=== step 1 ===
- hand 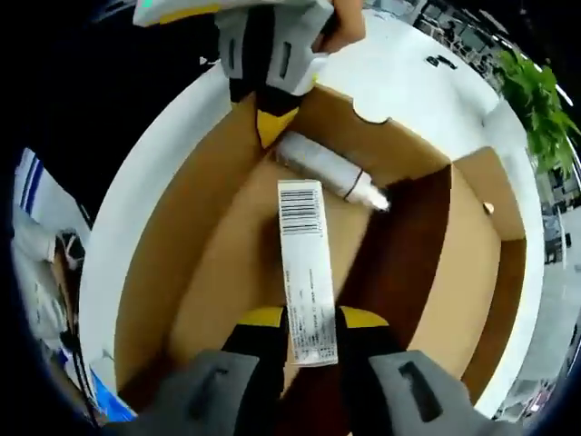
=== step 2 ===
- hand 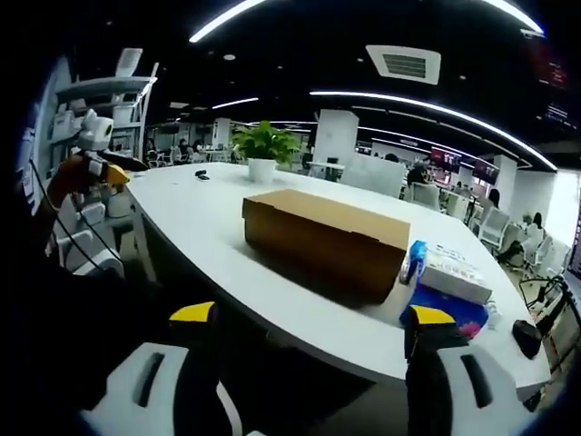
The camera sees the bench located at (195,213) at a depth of 48.2 centimetres.
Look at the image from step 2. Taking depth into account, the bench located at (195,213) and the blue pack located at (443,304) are 59.1 centimetres apart.
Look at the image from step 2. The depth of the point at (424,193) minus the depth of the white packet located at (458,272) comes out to 203.7 centimetres.
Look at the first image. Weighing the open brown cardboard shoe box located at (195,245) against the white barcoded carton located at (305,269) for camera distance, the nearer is the white barcoded carton.
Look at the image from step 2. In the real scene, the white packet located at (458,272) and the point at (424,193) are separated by 252.4 centimetres, point to point.
